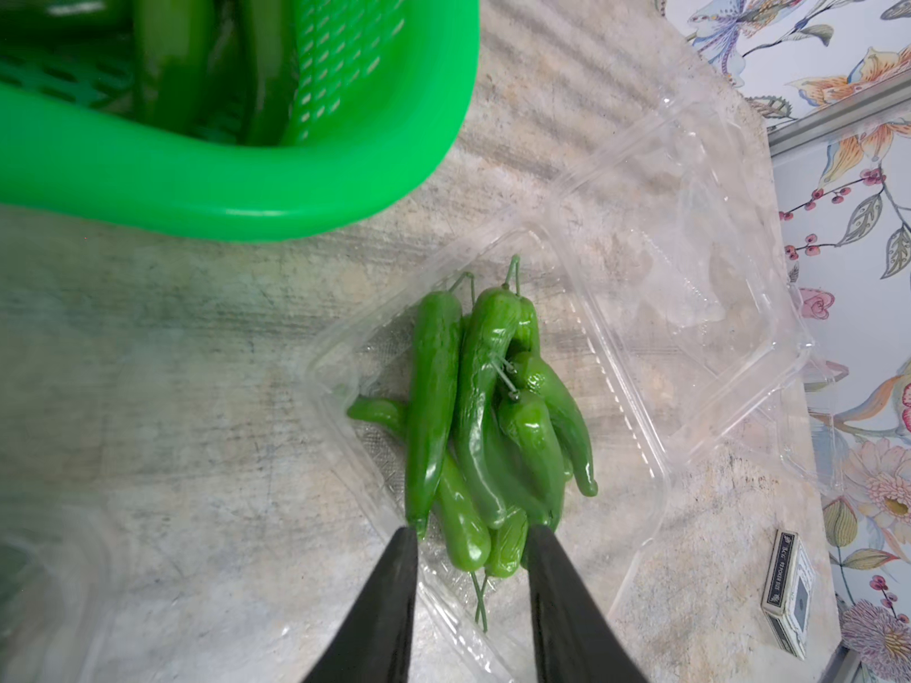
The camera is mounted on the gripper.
Of the container near (672, 333) and the pepper near (536, 378), which is nearer to your fingertips? Use a full sentence.
In the comparison of the container near (672, 333) and the pepper near (536, 378), the gripper's nearest is the pepper.
Estimate the sideways and vertical offset of the bright green perforated basket near (27, 145) from the gripper's line of sight. A rough figure will do. Use a full sentence.
Relative to where the gripper currently aims, the bright green perforated basket near (27, 145) lies 0.06 m left and 0.09 m up.
Say the depth of the bright green perforated basket near (27, 145). A rough figure will do. Use a full sentence.
The camera is separated from the bright green perforated basket near (27, 145) by 0.05 m.
